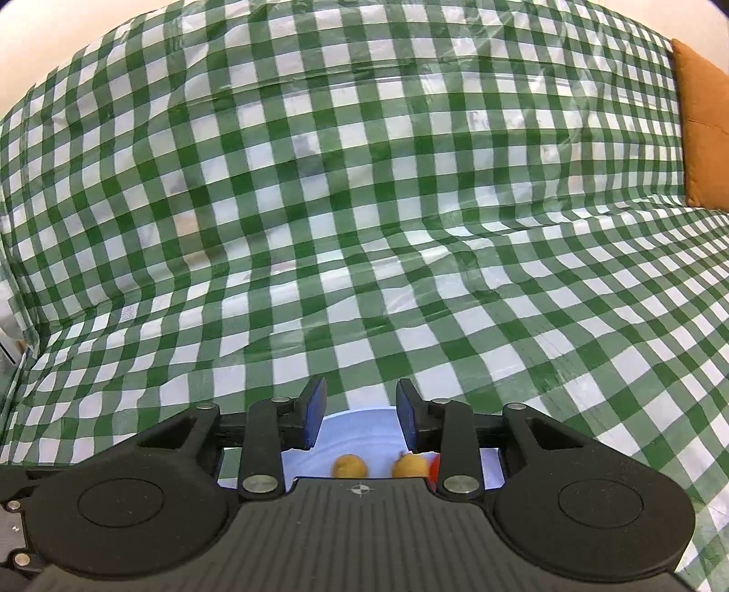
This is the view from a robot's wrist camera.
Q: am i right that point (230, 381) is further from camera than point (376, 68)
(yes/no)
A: no
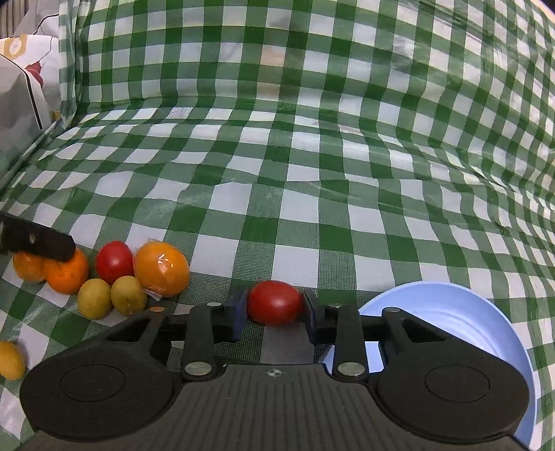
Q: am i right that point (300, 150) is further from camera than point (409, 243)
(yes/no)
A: yes
